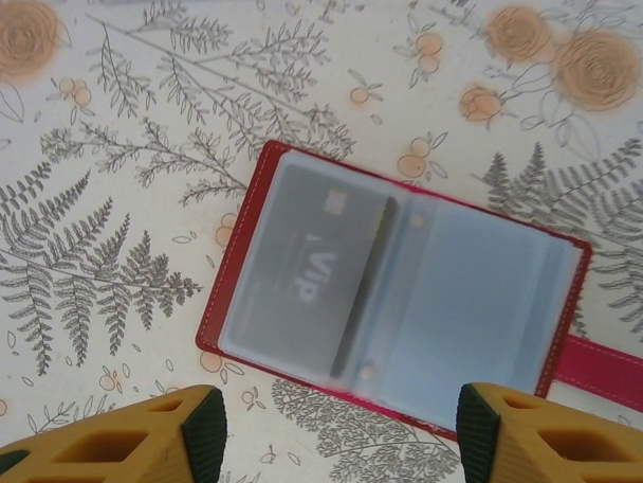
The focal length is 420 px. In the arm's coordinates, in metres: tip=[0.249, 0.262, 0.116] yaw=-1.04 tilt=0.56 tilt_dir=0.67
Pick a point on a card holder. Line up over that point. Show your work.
Card holder: at (402, 297)
Going straight down, the gripper lands at: (359, 349)
Gap right in the image ~ 0.019 m
Gap up in the image ~ 0.022 m
Image right, in the arm's axes = (cos(yaw), sin(yaw)) = (cos(-1.04), sin(-1.04)) = (0.506, -0.862)
Image up, in the arm's axes = (-sin(yaw), cos(yaw)) = (0.862, 0.506)
Move = gap right * image right + gap up * image up = 0.019 * (0.506, -0.862) + 0.022 * (0.862, 0.506) = (0.029, -0.005) m
New position = tip + move = (0.249, 0.262) + (0.029, -0.005) = (0.278, 0.257) m
Distance to move = sqrt(0.029**2 + (-0.005)**2) = 0.029 m
Already lined up (within 0.02 m)? 0.029 >= 0.02, so no
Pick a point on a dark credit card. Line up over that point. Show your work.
Dark credit card: at (301, 265)
Going straight down, the gripper lands at: (359, 349)
Gap right in the image ~ -0.027 m
Gap up in the image ~ 0.038 m
Image right, in the arm's axes = (cos(yaw), sin(yaw)) = (cos(-1.04), sin(-1.04)) = (0.506, -0.862)
Image up, in the arm's axes = (-sin(yaw), cos(yaw)) = (0.862, 0.506)
Move = gap right * image right + gap up * image up = -0.027 * (0.506, -0.862) + 0.038 * (0.862, 0.506) = (0.019, 0.043) m
New position = tip + move = (0.249, 0.262) + (0.019, 0.043) = (0.268, 0.305) m
Distance to move = sqrt(0.019**2 + 0.043**2) = 0.047 m
Already lined up (within 0.02 m)? 0.047 >= 0.02, so no
